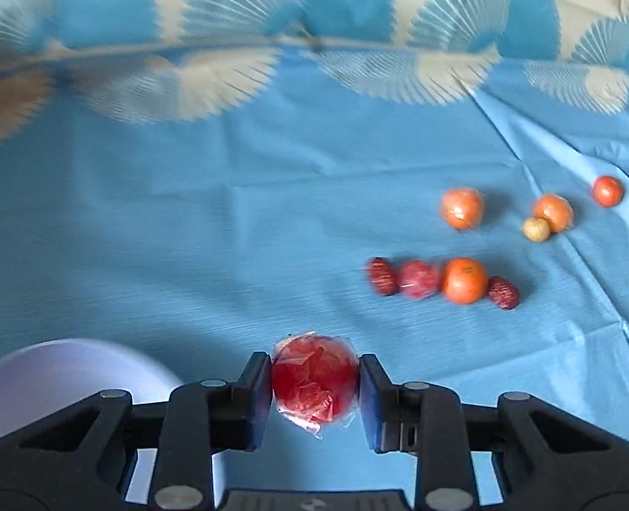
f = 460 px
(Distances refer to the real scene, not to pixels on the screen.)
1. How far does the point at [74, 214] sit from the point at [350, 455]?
approx. 0.307 meters
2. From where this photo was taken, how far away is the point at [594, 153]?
approx. 0.484 meters
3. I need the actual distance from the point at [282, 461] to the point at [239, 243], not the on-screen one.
approx. 0.179 meters
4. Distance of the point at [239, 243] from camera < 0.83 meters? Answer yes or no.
yes
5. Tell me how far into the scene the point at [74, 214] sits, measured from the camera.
approx. 0.374 meters
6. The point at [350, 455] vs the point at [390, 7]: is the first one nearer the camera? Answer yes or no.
yes
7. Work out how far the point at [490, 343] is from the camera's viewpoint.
approx. 0.330 meters
